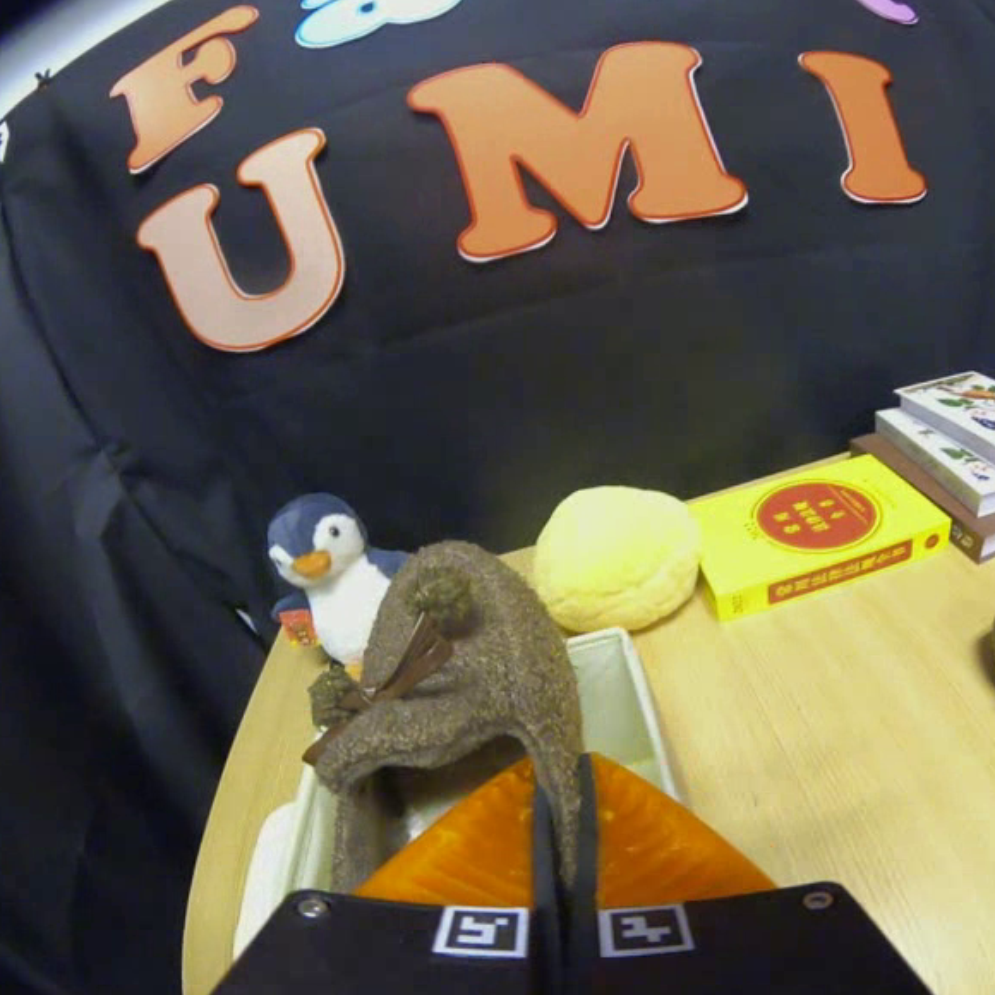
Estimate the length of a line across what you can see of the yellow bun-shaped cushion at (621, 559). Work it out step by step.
Physical size ~ 14.7 cm
Opposite edges: (534, 559), (699, 559)
Size in pixels = 699 - 534 = 165 px
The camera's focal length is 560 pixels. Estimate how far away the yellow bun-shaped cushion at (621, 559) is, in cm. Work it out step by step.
Distance from the camera = focal length * physical size / size in pixels = 560 * 14.7 / 165 = 49.9 cm
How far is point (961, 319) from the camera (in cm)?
65.5
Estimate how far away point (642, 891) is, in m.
0.078
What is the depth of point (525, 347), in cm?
66.2
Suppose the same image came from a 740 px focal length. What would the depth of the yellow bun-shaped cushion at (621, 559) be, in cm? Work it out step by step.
Distance from the camera = focal length * physical size / size in pixels = 740 * 14.7 / 165 = 65.9 cm
